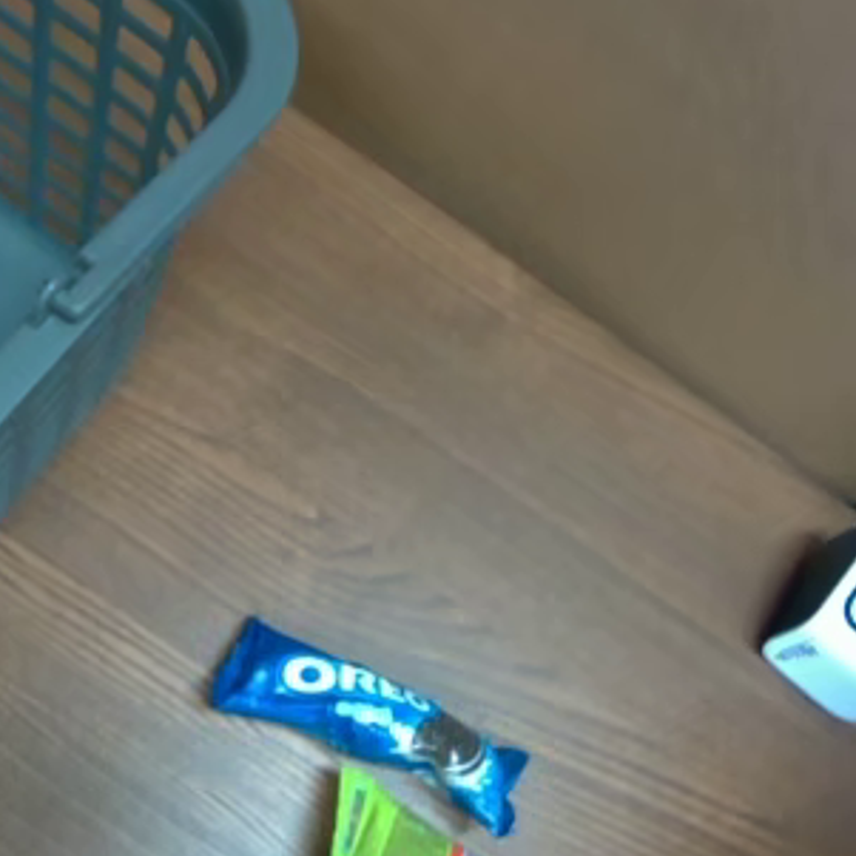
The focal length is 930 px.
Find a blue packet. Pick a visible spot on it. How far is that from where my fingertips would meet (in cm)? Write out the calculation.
Where the fingertips would meet: pixel (369, 815), depth ~ 9.5 cm
Blue packet: pixel (288, 683), depth ~ 51.6 cm
Ahead = object depth - fingertip depth = 51.6 - 9.5 = 42.1 cm
Right of the fingertips ~ -4.9 cm
Down from the fingertips ~ 7.5 cm
Total distance = sqrt(ahead**2 + right**2 + down**2) = sqrt(42.1**2 + (-4.9)**2 + 7.5**2) = 43.0 cm
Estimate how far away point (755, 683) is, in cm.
64.5
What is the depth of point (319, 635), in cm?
56.4
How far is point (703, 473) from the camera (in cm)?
68.7
